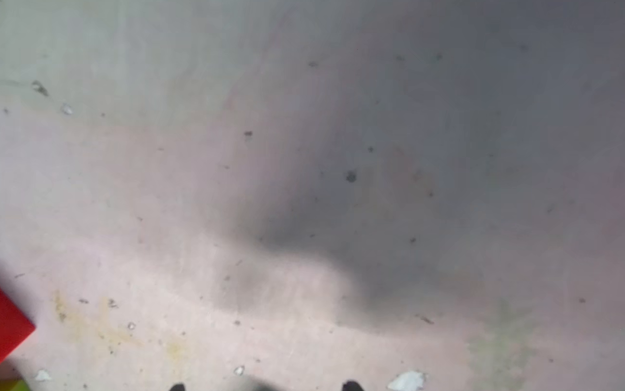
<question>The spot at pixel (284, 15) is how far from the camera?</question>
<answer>Looks like 85 millimetres.</answer>
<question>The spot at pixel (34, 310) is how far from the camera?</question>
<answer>Looks like 109 millimetres.</answer>
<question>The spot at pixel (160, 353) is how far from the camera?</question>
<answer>Looks like 116 millimetres.</answer>
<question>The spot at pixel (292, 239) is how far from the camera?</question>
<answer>Looks like 103 millimetres.</answer>
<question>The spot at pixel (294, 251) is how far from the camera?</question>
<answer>Looks like 104 millimetres.</answer>
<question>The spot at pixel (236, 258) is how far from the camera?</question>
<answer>Looks like 105 millimetres.</answer>
